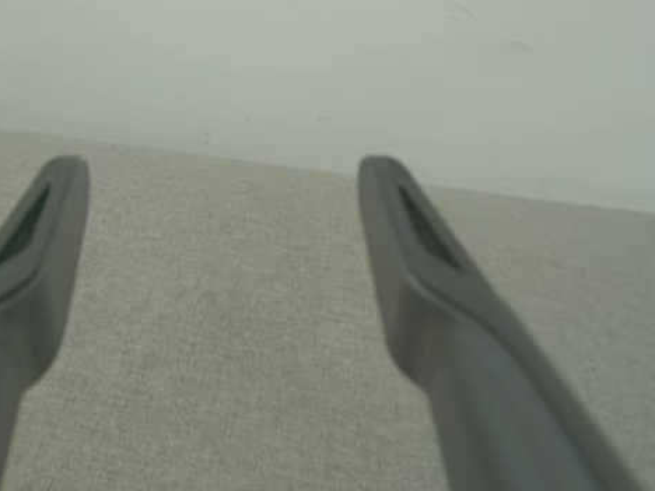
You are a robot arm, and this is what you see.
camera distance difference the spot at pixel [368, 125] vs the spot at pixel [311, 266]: 274 mm.
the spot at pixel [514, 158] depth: 672 mm.
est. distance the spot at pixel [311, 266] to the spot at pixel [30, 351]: 302 mm.
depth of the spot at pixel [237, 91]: 642 mm.
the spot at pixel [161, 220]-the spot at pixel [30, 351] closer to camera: The spot at pixel [30, 351].
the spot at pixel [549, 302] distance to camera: 394 mm.
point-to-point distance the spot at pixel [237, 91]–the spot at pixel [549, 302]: 365 mm.
